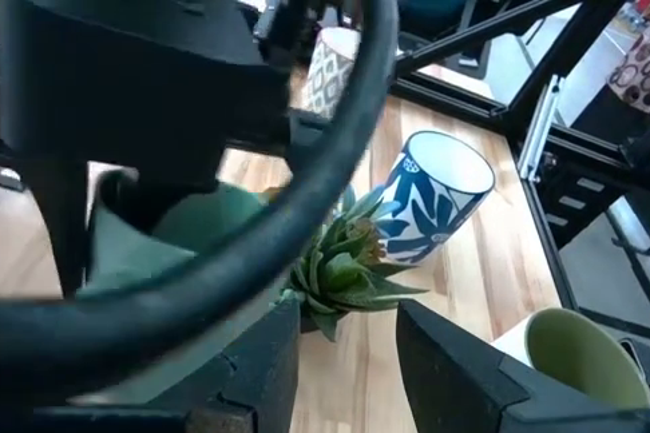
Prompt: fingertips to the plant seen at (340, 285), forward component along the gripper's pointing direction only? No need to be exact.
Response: Approximately 15 centimeters.

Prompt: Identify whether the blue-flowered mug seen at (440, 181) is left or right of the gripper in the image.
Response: For the blue-flowered mug seen at (440, 181), it's right.

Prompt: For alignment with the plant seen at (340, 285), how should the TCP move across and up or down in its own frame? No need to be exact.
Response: It's 1 centimeter right and 6 centimeters down.

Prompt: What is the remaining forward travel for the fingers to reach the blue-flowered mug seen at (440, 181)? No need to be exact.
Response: 26 centimeters forward.

